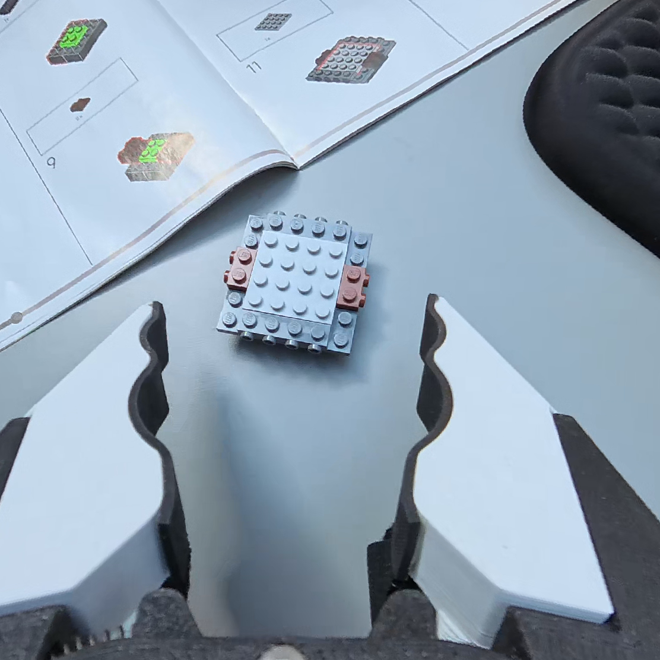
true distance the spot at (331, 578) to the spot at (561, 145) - 19 centimeters
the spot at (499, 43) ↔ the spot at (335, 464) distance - 21 centimeters
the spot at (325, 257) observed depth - 18 centimeters
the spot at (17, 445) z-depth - 8 centimeters
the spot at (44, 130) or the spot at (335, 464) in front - The spot at (335, 464)
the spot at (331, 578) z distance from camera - 15 centimeters
